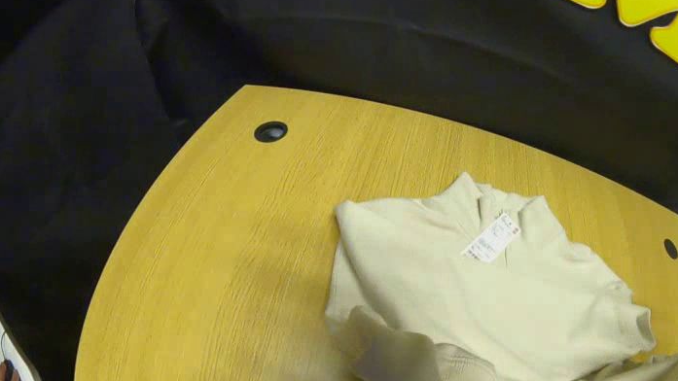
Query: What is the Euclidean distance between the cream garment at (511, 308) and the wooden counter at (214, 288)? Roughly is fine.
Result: about 262 mm
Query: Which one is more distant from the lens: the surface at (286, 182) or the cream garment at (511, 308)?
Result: the surface at (286, 182)
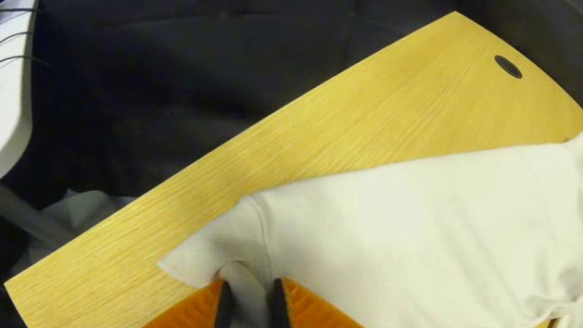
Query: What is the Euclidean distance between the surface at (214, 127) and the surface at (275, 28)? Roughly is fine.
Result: about 374 mm
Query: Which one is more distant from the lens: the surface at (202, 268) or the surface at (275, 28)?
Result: the surface at (275, 28)
